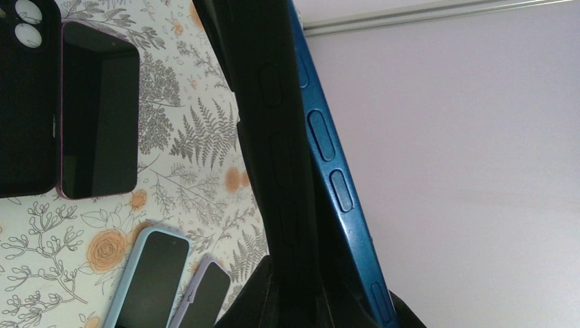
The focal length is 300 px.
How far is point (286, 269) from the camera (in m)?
0.07
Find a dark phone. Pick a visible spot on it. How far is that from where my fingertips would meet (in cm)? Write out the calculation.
Where the fingertips would meet: pixel (296, 270), depth ≈ 9.5 cm
Dark phone: pixel (99, 128), depth ≈ 26.2 cm
Forward = object depth - fingertip depth = 26.2 - 9.5 = 16.7 cm
Right of the fingertips ≈ -17.3 cm
Down from the fingertips ≈ -6.6 cm
Total distance = √(forward² + right² + down²) = √(16.7² + (-17.3)² + (-6.6)²) = 24.9 cm
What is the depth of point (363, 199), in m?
0.75
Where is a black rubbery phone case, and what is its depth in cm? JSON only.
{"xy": [29, 65], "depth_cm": 21.5}
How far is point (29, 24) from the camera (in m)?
0.22
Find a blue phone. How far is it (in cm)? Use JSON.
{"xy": [143, 300], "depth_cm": 30.8}
